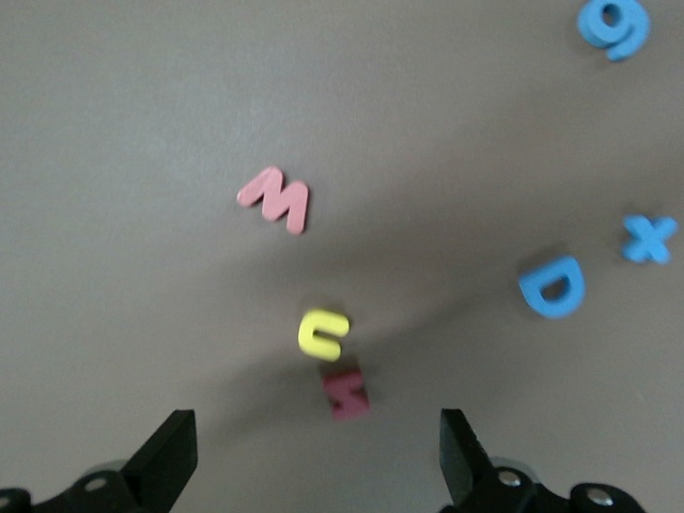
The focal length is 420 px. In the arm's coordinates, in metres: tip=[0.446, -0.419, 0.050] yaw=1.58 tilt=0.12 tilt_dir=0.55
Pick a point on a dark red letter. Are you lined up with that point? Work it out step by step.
Dark red letter: pixel (345, 391)
Going straight down, the gripper lands at: (318, 355)
Gap right in the picture ~ 0.014 m
Gap up in the picture ~ -0.019 m
Picture right, in the arm's axes = (cos(yaw), sin(yaw)) = (cos(1.58), sin(1.58)) = (-0.009, 1.000)
Picture up, in the arm's axes = (-sin(yaw), cos(yaw)) = (-1.000, -0.009)
Move = gap right * picture right + gap up * picture up = 0.014 * (-0.009, 1.000) + (-0.019) * (-1.000, -0.009) = (0.019, 0.014) m
New position = tip + move = (0.446, -0.419) + (0.019, 0.014) = (0.465, -0.405) m
Length of the move = sqrt(0.019**2 + 0.014**2) = 0.024 m
Lined up (within 0.02 m)? 0.024 >= 0.02, so no
